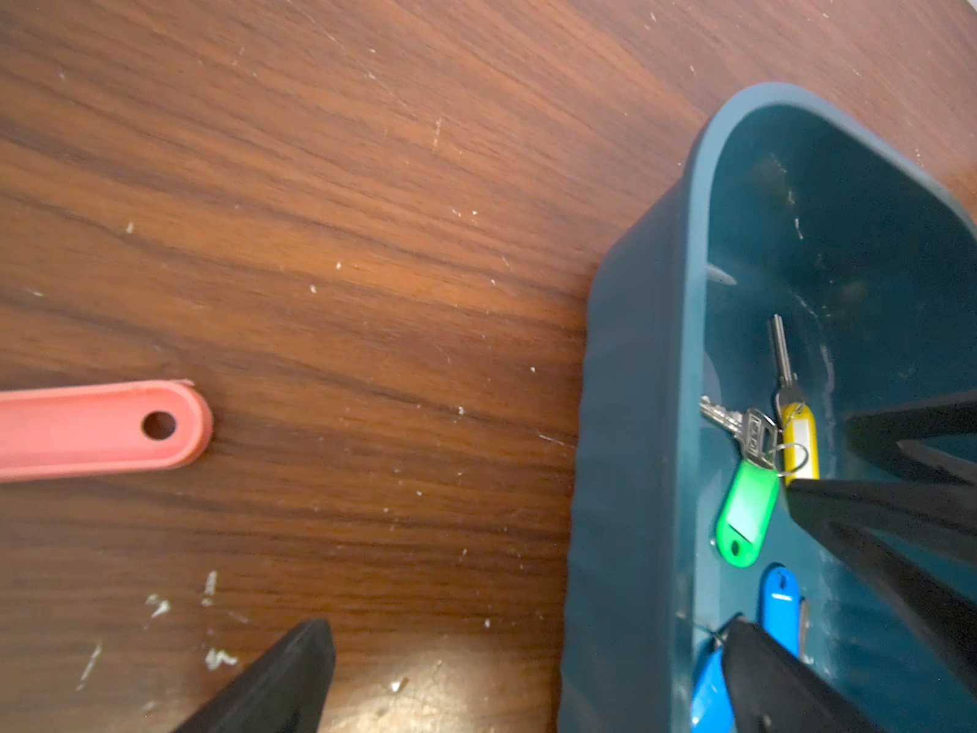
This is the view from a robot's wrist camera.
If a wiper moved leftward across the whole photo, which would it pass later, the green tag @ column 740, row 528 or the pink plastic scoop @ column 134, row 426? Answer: the pink plastic scoop
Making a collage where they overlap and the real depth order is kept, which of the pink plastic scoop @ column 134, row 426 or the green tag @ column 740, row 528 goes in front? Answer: the pink plastic scoop
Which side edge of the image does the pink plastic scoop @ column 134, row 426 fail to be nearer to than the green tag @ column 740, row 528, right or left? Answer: right
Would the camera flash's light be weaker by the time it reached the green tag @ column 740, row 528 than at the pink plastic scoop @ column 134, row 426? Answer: yes
